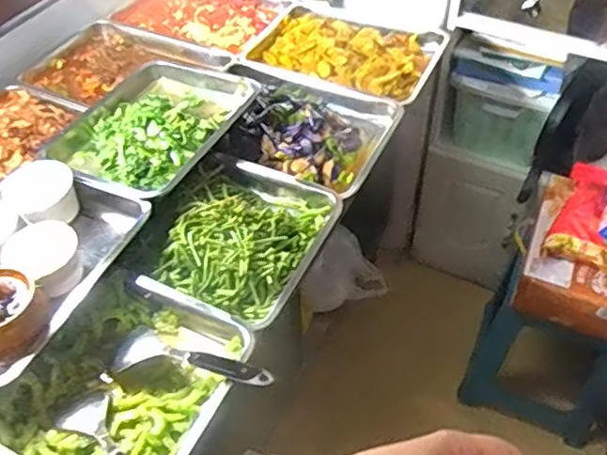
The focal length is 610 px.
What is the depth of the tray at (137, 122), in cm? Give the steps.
Endpoints: (41, 156), (259, 84)
Real size ≈ 41.3 cm
Size in pixels = √((259 - 41)² + (156 - 84)²) = 230 px
Distance = focal length · real size / size in pixels = 610 · 41.3 / 230 = 109.5 cm
